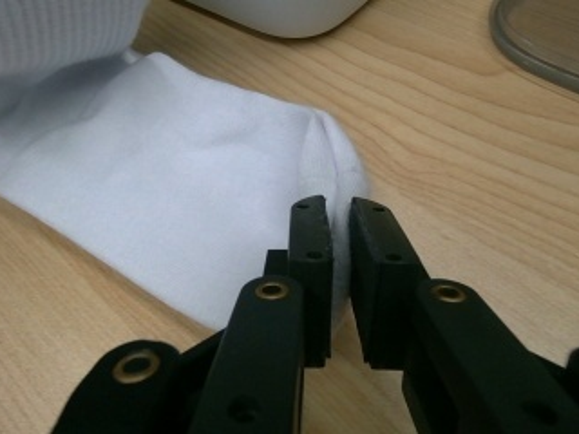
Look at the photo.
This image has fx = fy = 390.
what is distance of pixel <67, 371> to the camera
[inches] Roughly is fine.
About 5 in
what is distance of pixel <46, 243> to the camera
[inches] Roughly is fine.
About 6 in
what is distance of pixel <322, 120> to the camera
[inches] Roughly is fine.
About 6 in
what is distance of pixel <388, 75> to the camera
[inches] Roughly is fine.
About 7 in
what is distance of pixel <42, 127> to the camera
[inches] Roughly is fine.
About 6 in
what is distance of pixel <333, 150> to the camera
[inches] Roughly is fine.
About 5 in
